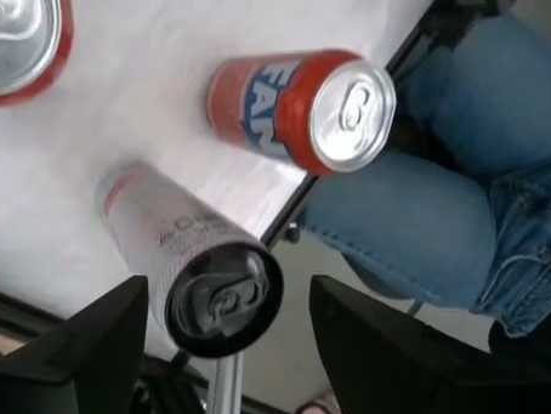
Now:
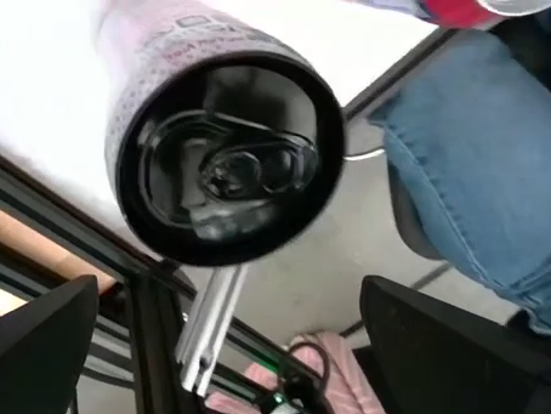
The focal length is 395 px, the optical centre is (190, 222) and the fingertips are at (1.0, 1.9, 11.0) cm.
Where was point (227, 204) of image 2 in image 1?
[225, 318]
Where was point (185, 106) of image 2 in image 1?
[195, 274]
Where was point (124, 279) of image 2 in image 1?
[144, 383]
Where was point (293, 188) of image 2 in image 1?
[258, 301]
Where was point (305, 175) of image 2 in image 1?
[263, 293]
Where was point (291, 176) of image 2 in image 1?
[256, 295]
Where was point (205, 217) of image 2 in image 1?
[214, 329]
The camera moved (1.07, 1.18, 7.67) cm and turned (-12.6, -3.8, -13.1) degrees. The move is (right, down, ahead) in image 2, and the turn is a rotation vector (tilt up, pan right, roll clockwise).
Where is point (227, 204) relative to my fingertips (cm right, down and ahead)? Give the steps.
Same point in image 1: (225, 318)
Lens distortion: small
Corrected for the turn = (225, 318) rotated by (12.6, 3.8, 13.1) degrees = (238, 239)
Disparity in y = 239 − 204 = 35 px
Pixels from centre = 239 − 222 = 17 px
Depth = (focal length × move down − pixels from centre × move ahead) ÷ disparity = (395 × 1.18 − 17 × 7.67) ÷ 35 = (466.1 − 130.39) ÷ 35 = 335.71 ÷ 35 = 9.6 cm
Right of the camera = (x − centre x) × depth ÷ focal length = (227 − 190) × 9.6 ÷ 395 = 0.9 cm
Down from the camera = (y − centre y) × depth ÷ focal length = (204 − 222) × 9.6 ÷ 395 = -0.4 cm
From the fingertips = (right, down, depth) − fingertips = (0.9, -0.4, 9.6) − (1.0, 1.9, 11.0) = (-0.1, -2.3, -1.4) cm
Between the fingers? no
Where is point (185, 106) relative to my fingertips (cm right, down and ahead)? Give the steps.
Same point in image 1: (195, 274)
Lens distortion: small
Corrected for the turn = (195, 274) rotated by (12.6, 3.8, 13.1) degrees = (219, 190)
Disparity in y = 190 − 106 = 84 px
Pixels from centre = 190 − 222 = -32 px
Depth = (focal length × move down − pixels from centre × move ahead) ÷ disparity = (395 × 1.18 − (-32) × 7.67) ÷ 84 = (466.1 − (-245.44)) ÷ 84 = 711.54 ÷ 84 = 8.5 cm
Right of the camera = (x − centre x) × depth ÷ focal length = (185 − 190) × 8.5 ÷ 395 = -0.1 cm
Down from the camera = (y − centre y) × depth ÷ focal length = (106 − 222) × 8.5 ÷ 395 = -2.5 cm
From the fingertips = (right, down, depth) − fingertips = (-0.1, -2.5, 8.5) − (1.0, 1.9, 11.0) = (-1.1, -4.4, -2.5) cm
Between the fingers? no
